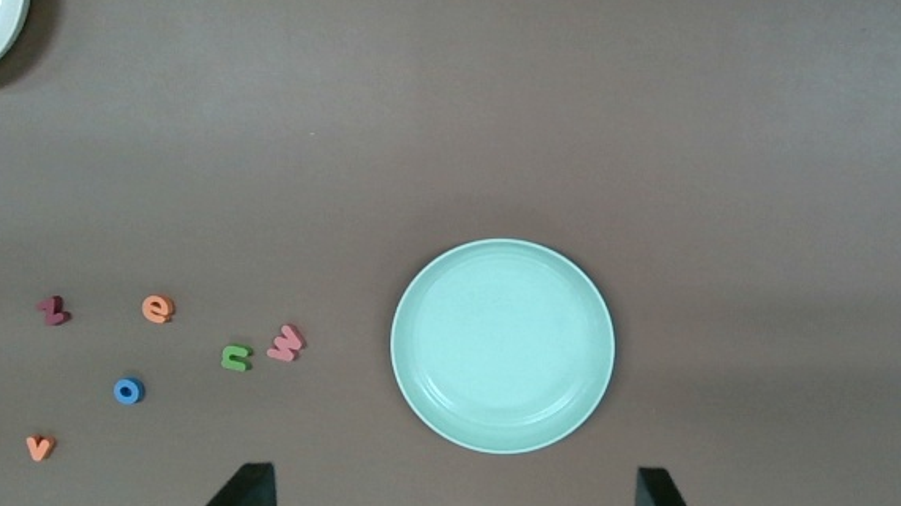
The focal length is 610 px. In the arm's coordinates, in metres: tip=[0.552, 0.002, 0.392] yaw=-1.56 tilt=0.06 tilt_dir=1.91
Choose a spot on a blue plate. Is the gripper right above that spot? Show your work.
Blue plate: pixel (503, 331)
Where the gripper would land: (510, 266)
Error right in the picture ≈ -0.008 m
Error up in the picture ≈ -0.061 m
Picture right, in the arm's axes = (cos(yaw), sin(yaw)) = (cos(-1.56), sin(-1.56)) = (0.011, -1.000)
Picture up, in the arm's axes = (-sin(yaw), cos(yaw)) = (1.000, 0.011)
Move = error right · picture right + error up · picture up = -0.008 · (0.011, -1.000) + (-0.061) · (1.000, 0.011) = (-0.061, 0.007) m
Target = tip + move = (0.552, 0.002) + (-0.061, 0.007) = (0.491, 0.009) m
Length of the move = √((-0.061)² + 0.007²) = 0.061 m
Lined up (within 0.02 m)? 0.061 ≥ 0.02, so no
